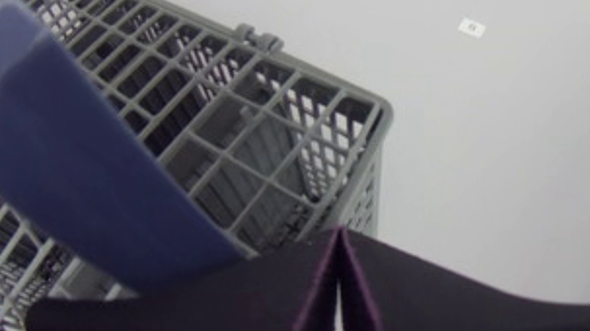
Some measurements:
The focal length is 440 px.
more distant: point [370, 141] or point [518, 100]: point [518, 100]
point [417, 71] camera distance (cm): 28.7
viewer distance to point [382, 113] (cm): 13.2
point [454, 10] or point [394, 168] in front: point [394, 168]
